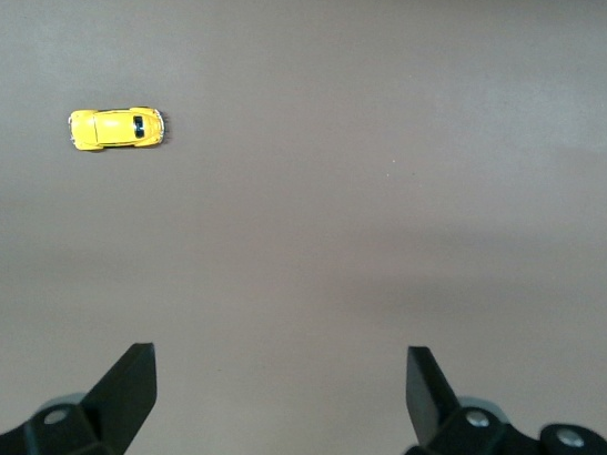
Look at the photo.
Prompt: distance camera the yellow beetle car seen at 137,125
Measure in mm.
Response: The yellow beetle car seen at 137,125 sits about 497 mm away.

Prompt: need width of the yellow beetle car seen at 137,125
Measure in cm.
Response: Roughly 4.2 cm.

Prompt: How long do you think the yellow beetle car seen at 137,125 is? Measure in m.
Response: It measures roughly 0.108 m.

